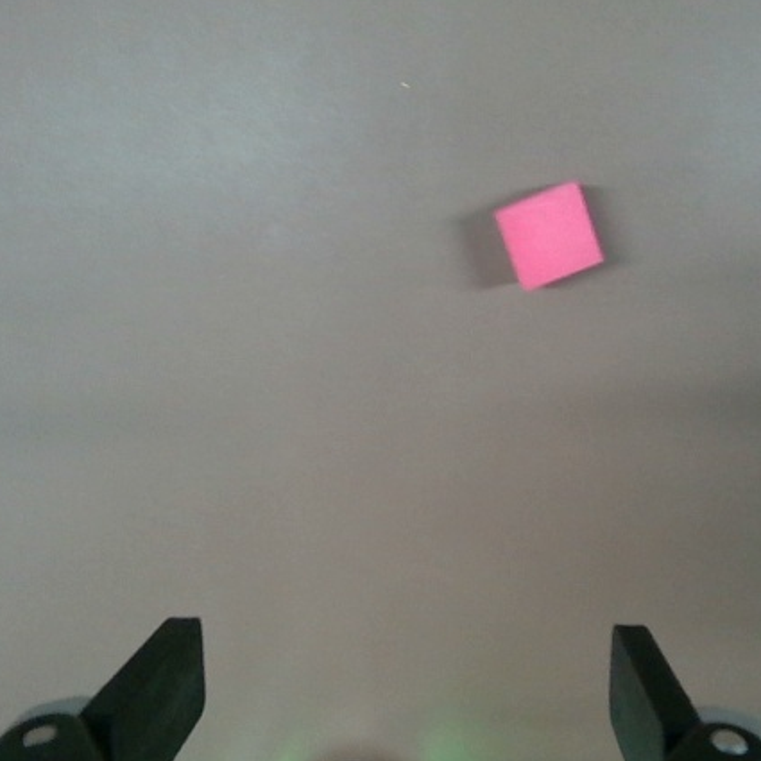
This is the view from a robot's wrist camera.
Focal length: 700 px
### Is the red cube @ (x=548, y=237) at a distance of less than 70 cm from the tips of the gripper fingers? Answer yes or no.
yes

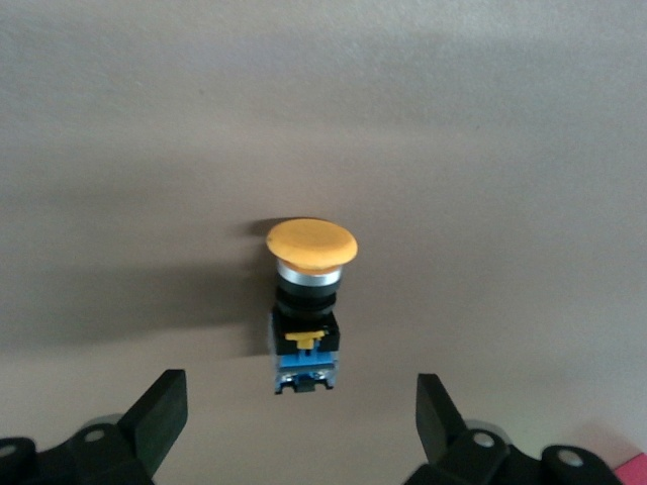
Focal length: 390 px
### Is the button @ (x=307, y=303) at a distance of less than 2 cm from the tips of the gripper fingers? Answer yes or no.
no

